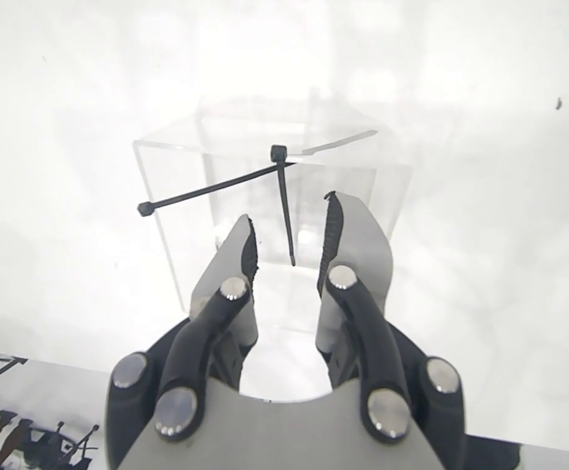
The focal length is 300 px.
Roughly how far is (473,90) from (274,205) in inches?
3.89

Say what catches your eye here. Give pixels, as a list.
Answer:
- clear block [182,171]

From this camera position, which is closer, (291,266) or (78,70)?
(78,70)

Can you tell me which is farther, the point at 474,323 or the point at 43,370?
the point at 43,370

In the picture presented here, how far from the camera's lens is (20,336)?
314mm

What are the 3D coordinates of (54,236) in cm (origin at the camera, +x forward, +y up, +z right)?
(20.0, 0.0, -16.3)

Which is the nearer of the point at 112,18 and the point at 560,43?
the point at 560,43

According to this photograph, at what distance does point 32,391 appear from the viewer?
9.441 ft

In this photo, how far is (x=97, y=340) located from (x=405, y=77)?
33.9 cm

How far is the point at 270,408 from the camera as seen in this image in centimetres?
6.4

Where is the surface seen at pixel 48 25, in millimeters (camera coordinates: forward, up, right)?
(114, 89, -100)

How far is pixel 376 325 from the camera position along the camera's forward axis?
0.07 metres

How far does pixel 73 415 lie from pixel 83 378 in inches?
51.54

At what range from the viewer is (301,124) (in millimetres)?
120

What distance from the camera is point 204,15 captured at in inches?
4.00

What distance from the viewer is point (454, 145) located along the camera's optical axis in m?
0.11

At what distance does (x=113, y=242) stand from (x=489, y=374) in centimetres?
28.4

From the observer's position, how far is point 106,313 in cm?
25.1
